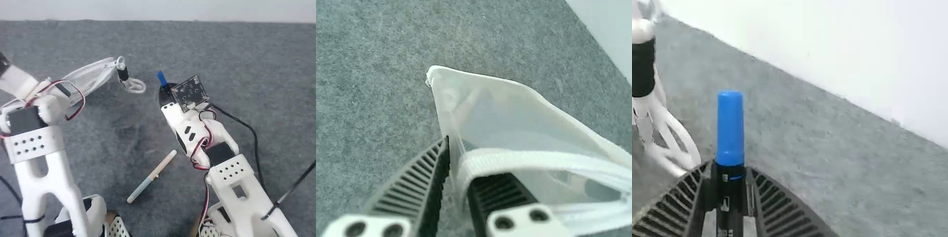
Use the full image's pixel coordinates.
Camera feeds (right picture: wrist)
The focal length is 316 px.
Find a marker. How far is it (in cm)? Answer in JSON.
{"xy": [730, 125], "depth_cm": 12.2}
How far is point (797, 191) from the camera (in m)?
0.29
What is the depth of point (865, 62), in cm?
43.1
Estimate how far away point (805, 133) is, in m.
0.35
